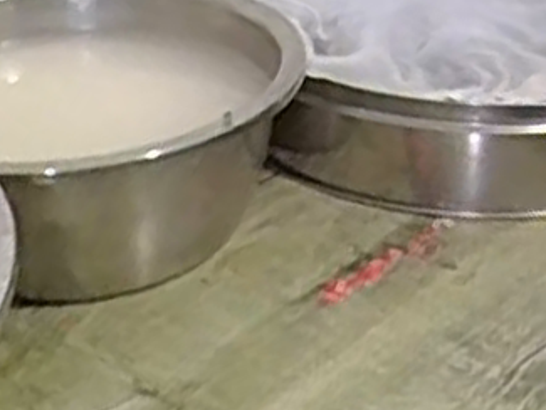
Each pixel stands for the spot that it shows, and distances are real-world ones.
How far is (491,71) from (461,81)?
27mm

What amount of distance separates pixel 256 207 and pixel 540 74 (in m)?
0.26

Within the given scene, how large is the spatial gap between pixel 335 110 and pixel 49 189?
0.27m

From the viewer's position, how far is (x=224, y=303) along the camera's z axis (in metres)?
0.85

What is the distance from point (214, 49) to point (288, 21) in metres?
0.08

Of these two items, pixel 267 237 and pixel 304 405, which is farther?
pixel 267 237

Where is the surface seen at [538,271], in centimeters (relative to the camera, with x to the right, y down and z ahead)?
(20.2, 5.1, 86.9)

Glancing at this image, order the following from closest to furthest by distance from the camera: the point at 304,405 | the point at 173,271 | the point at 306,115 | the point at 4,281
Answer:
1. the point at 4,281
2. the point at 304,405
3. the point at 173,271
4. the point at 306,115

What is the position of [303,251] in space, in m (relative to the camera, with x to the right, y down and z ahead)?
(0.024, 0.036, 0.895)

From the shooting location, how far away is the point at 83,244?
81.2cm

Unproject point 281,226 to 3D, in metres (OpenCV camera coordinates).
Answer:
(0.007, 0.017, 0.931)

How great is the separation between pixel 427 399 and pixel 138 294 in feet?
0.75

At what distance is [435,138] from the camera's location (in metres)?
0.92

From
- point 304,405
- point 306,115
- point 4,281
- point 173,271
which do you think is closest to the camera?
point 4,281

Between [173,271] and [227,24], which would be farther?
[227,24]

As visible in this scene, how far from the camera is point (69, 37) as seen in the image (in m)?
0.99

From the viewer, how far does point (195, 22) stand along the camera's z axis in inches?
39.51

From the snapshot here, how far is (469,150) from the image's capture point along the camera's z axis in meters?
0.93

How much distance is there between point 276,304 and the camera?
0.84 meters

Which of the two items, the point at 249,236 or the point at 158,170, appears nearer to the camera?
the point at 158,170

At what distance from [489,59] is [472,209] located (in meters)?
0.13

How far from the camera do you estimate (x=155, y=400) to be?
2.477 ft

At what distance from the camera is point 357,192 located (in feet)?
3.25
